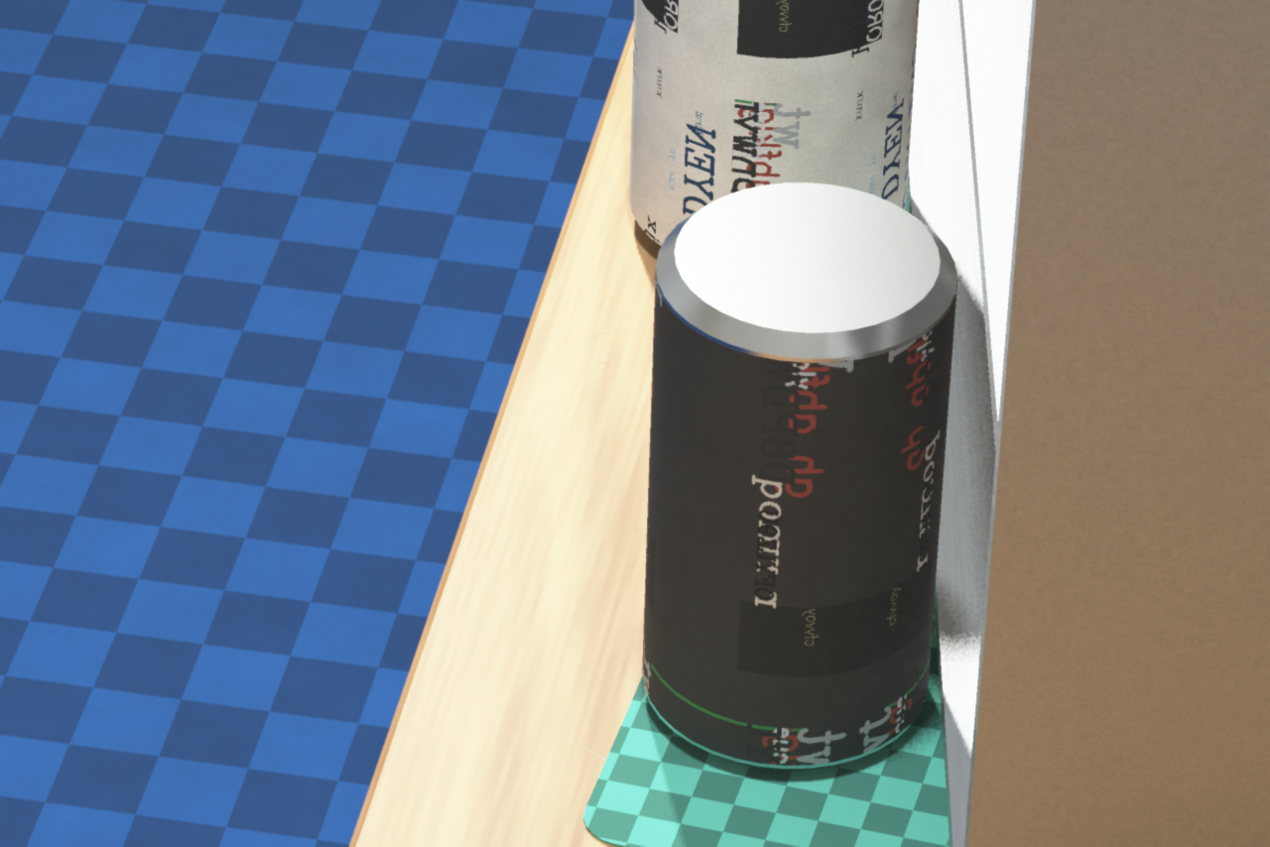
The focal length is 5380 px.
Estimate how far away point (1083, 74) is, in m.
1.028
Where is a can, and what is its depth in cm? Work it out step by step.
Location: (796, 473)
Edges: (789, 769), (809, 182)
Span in the image = sqrt((809 - 789)^2 + (769 - 182)^2) = 587 px
Actual span ≈ 13.3 cm
Distance from the camera = focal length * actual span / span in the image = 5380 * 13.3 / 587 = 121.9 cm
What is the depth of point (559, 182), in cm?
291.1
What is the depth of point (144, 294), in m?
2.816
